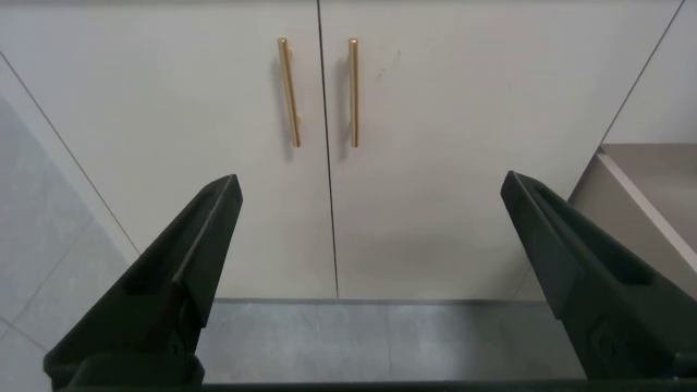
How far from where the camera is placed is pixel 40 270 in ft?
1.72

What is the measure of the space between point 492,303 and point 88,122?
908mm

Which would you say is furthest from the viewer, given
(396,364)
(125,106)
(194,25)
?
(396,364)

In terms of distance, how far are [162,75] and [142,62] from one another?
25mm

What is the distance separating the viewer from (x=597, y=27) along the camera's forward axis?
15.03 inches

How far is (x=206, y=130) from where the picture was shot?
0.48 metres

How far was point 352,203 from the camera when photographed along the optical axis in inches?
22.56

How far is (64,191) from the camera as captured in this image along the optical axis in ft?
1.82

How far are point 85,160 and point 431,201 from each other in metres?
0.53

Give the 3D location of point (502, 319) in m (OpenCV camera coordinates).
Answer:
(0.384, 0.295, 0.862)

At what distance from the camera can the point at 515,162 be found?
0.52 meters

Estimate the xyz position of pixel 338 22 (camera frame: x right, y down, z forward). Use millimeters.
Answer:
(-8, -189, 378)

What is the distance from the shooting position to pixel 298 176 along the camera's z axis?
53.5cm

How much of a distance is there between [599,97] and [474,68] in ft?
0.57

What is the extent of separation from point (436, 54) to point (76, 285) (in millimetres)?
658

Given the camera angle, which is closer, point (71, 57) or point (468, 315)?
point (71, 57)

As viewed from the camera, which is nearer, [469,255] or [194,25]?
[194,25]

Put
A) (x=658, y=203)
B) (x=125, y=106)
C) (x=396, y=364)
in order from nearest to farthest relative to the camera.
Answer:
(x=125, y=106) → (x=658, y=203) → (x=396, y=364)

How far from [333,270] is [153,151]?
1.257 feet

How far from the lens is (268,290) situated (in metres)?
0.76

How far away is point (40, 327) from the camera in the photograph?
1.730 feet

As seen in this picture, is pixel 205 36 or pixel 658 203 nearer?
pixel 205 36

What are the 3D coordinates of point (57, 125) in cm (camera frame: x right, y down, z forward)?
(-39.7, -10.1, 48.5)
